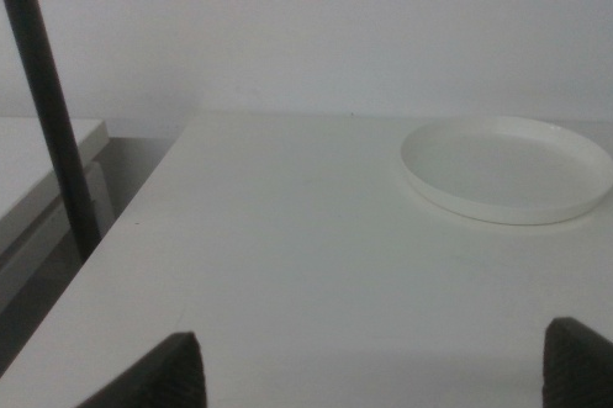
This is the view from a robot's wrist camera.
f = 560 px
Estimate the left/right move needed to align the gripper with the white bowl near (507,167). 13.2 cm to the right
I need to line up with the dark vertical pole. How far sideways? 21.4 cm to the left
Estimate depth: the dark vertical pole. 38.3 cm
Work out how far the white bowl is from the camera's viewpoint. 51.8 cm
